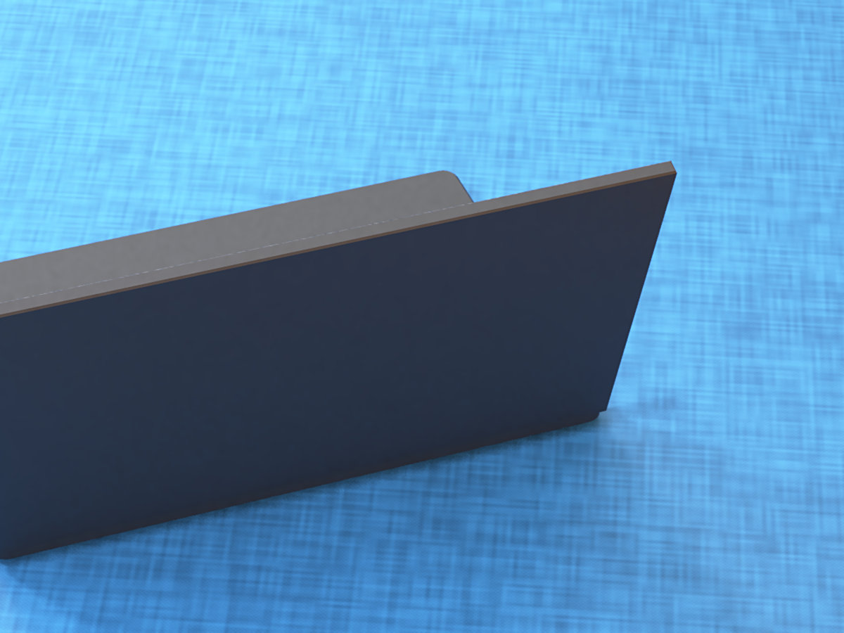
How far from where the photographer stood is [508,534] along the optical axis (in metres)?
1.601

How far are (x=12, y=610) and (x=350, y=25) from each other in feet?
1.830

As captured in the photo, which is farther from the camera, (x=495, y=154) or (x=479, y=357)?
(x=495, y=154)

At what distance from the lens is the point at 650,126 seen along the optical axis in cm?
188.8

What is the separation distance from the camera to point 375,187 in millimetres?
1814

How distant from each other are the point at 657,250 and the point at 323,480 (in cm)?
28.1

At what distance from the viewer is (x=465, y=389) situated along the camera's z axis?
1.598 meters

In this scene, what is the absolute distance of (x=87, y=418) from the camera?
58.91 inches

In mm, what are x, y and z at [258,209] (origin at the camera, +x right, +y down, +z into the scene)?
(-95, -62, 1795)

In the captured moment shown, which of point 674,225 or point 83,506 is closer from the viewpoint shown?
point 83,506

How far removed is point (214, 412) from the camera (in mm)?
1532

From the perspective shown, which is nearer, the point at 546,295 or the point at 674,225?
the point at 546,295

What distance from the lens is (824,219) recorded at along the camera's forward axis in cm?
181.7

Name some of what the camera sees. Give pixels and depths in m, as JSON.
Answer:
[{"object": "laptop", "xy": [309, 345], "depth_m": 1.512}]

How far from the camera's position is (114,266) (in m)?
1.751

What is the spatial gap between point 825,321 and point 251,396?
0.379 m

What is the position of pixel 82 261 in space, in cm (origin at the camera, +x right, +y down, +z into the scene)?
(-19.3, -3.1, 175.4)

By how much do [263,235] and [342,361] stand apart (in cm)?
25.7
